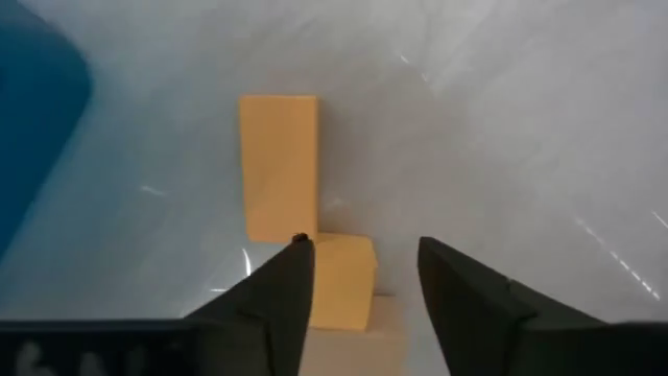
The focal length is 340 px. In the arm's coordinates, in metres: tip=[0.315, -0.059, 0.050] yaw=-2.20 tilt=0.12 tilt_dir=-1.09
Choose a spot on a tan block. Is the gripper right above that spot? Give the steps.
Tan block: pixel (347, 264)
Spot straight below the gripper: (350, 197)
Offset right in the image ≈ -0.004 m
Offset up in the image ≈ -0.022 m
Image right, in the arm's axes = (cos(yaw), sin(yaw)) = (cos(-2.20), sin(-2.20)) = (-0.589, -0.808)
Image up, in the arm's axes = (-sin(yaw), cos(yaw)) = (0.808, -0.589)
Move = offset right × image right + offset up × image up = -0.004 × (-0.589, -0.808) + (-0.022) × (0.808, -0.589) = (-0.015, 0.016) m
Target = tip + move = (0.315, -0.059) + (-0.015, 0.016) = (0.300, -0.043) m
Distance to move = √((-0.015)² + 0.016²) = 0.022 m
Lined up (within 0.02 m)? 0.022 ≥ 0.02, so no
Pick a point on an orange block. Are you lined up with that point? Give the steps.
Orange block: pixel (277, 118)
Spot straight below the gripper: (350, 197)
Offset right in the image ≈ -0.032 m
Offset up in the image ≈ 0.041 m
Image right, in the arm's axes = (cos(yaw), sin(yaw)) = (cos(-2.20), sin(-2.20)) = (-0.589, -0.808)
Image up, in the arm's axes = (-sin(yaw), cos(yaw)) = (0.808, -0.589)
Move = offset right × image right + offset up × image up = -0.032 × (-0.589, -0.808) + 0.041 × (0.808, -0.589) = (0.052, 0.002) m
Target = tip + move = (0.315, -0.059) + (0.052, 0.002) = (0.367, -0.057) m
Distance to move = √(0.052² + 0.002²) = 0.052 m
Lined up (within 0.02 m)? 0.052 ≥ 0.02, so no
